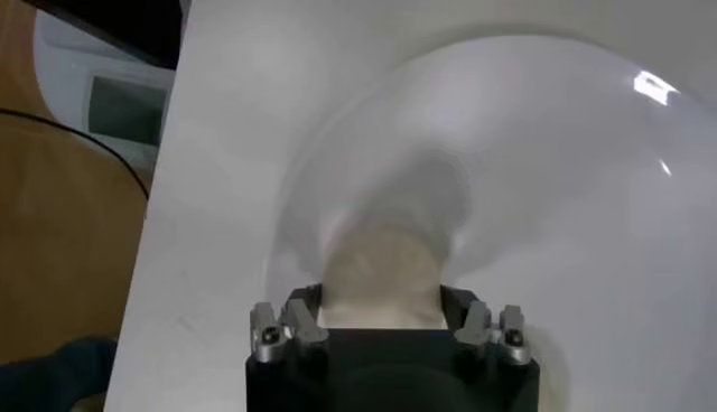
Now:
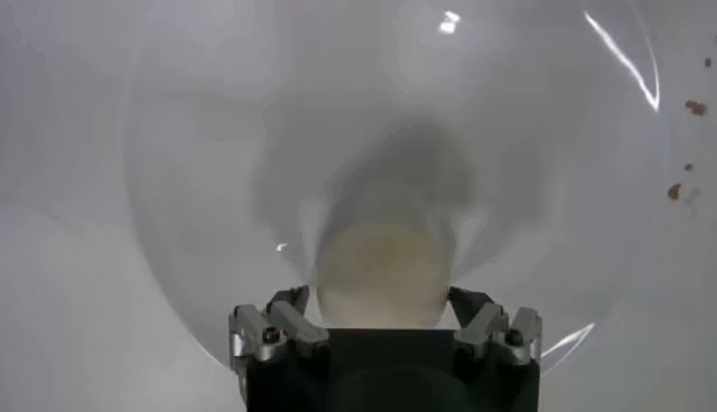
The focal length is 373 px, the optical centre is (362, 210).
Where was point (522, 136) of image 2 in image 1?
[629, 267]
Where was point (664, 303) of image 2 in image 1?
out of view
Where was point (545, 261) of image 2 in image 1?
[660, 396]
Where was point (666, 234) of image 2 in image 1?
out of view
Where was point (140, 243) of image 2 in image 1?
hidden
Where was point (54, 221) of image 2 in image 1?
[187, 333]
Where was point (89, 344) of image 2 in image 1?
out of view
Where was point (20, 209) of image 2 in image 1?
[160, 321]
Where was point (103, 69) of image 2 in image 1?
[243, 200]
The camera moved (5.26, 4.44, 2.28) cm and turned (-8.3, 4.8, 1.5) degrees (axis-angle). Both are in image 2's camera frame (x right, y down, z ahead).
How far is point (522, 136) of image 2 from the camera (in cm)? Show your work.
In image 1: (629, 267)
Lens distortion: small
Without the rotation = (629, 267) rotated by (8.3, -4.8, -1.5) degrees = (583, 205)
Parallax in y = 205 - 136 = 69 px
Pixels from centre = 205 - 210 = -5 px
Depth = (focal length * move down - pixels from centre * move ahead) / parallax = (373 * 4.44 - (-5) * 2.28) / 69 = (1656.12 - (-11.4)) / 69 = 1667.52 / 69 = 24.2 cm
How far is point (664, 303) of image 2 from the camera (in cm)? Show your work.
In image 1: out of view, so can't triangulate
Depth: about 25.2 cm
